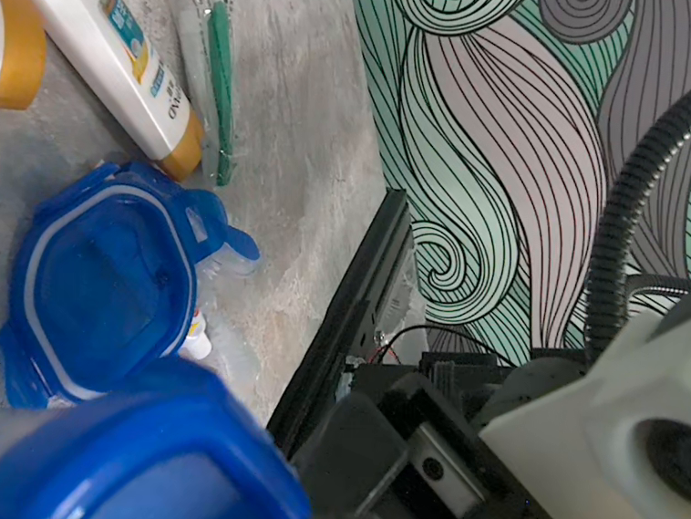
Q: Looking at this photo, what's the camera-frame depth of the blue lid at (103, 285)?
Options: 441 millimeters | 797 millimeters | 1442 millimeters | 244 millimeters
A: 244 millimeters
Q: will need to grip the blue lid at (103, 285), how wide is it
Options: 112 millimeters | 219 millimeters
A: 112 millimeters
